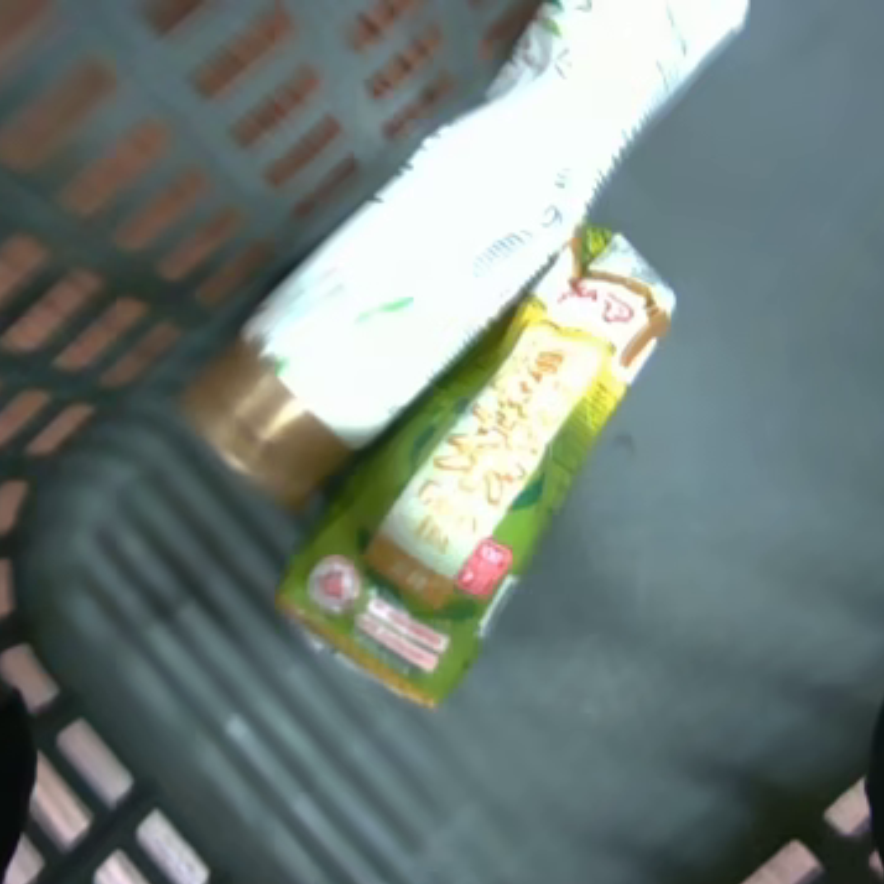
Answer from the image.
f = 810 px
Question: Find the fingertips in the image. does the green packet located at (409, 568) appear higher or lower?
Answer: Higher.

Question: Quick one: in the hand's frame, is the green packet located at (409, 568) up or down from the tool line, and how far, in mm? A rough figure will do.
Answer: Down by 46mm.

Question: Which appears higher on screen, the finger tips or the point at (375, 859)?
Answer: The finger tips.

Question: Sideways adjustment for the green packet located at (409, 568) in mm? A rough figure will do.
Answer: Left by 6mm.

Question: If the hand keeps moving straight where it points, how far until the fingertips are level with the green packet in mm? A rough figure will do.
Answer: 100mm.

